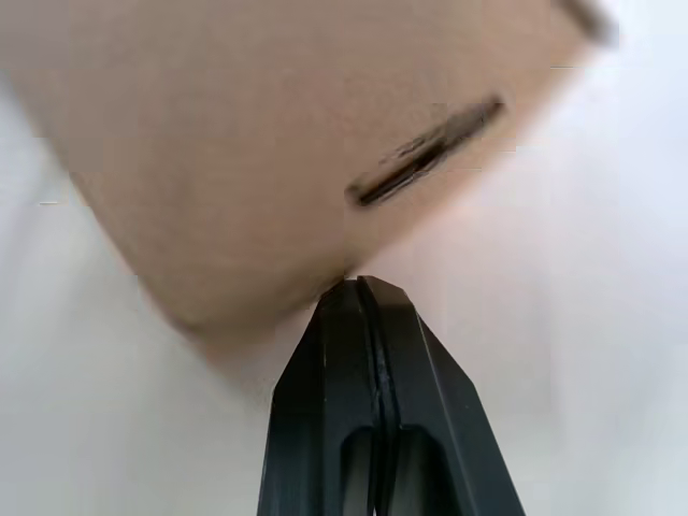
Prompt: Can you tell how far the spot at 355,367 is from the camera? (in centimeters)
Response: 6.3 cm

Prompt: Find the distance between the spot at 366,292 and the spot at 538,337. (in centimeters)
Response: 7.0 cm

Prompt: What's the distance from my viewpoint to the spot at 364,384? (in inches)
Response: 2.4 in

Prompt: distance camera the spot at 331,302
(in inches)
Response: 3.1 in

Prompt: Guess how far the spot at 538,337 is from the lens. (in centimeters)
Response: 12.1 cm

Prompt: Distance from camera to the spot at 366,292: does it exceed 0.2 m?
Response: No

